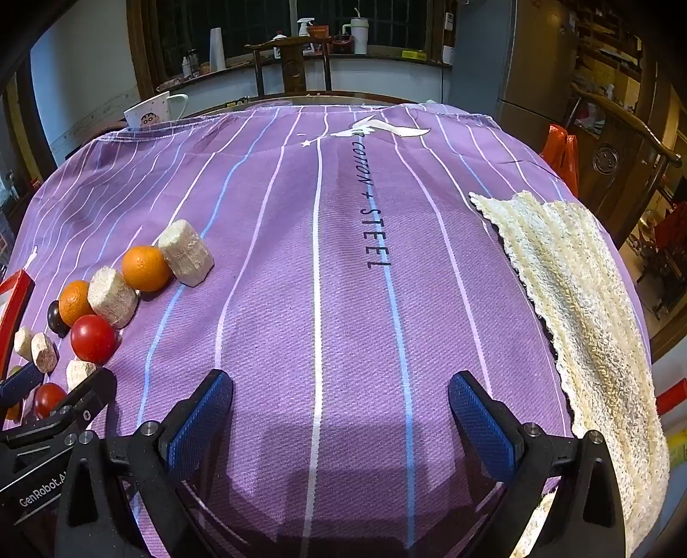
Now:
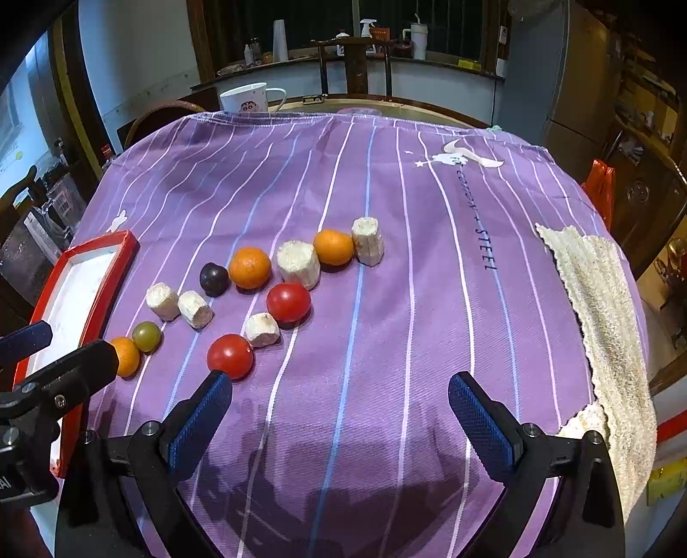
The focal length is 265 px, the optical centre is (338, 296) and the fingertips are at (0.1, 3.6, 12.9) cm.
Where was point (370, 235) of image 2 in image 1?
[169, 245]
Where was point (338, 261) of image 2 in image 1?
[146, 285]
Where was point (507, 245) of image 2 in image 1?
[416, 225]
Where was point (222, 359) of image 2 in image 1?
[40, 408]
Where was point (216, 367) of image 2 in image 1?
[38, 415]
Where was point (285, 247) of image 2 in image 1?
[96, 277]
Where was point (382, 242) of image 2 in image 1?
[203, 251]
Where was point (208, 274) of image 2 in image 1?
[52, 313]
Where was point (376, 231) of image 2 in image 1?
[179, 239]
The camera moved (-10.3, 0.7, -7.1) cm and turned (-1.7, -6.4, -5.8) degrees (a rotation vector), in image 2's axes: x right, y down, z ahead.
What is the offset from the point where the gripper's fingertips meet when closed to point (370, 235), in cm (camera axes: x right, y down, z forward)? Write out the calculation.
In image 1: (169, 245)
Lens distortion: too large to triangulate
Depth by eye ≈ 20.9 cm
Right of the camera ≈ 2.6 cm
Down from the camera ≈ -5.0 cm
From the fingertips = (right, down, depth) − fingertips = (2.6, -5.0, 20.9) − (0.1, 3.6, 12.9) = (2.5, -8.6, 8.0) cm
Between the fingers? no
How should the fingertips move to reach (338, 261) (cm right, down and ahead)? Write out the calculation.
In image 1: (146, 285)
Lens distortion: too large to triangulate
Depth by eye ≈ 21.7 cm
Right of the camera = (x − centre x) × depth / focal length = (338 − 338) × 21.7 / 265 = 0.0 cm
Down from the camera = (y − centre y) × depth / focal length = (261 − 296) × 21.7 / 265 = -2.9 cm
From the fingertips = (right, down, depth) − fingertips = (0.0, -2.9, 21.7) − (0.1, 3.6, 12.9) = (-0.1, -6.5, 8.8) cm
Between the fingers? no
